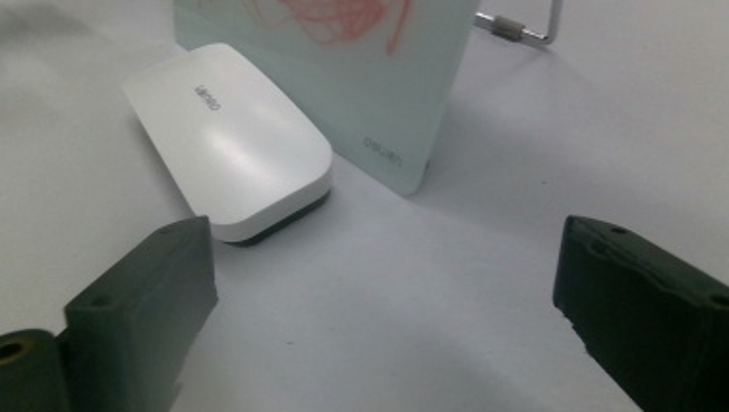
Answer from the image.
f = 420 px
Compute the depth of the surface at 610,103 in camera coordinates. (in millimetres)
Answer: 216 millimetres
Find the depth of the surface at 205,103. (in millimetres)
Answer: 185 millimetres
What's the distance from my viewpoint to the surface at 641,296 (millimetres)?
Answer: 74 millimetres
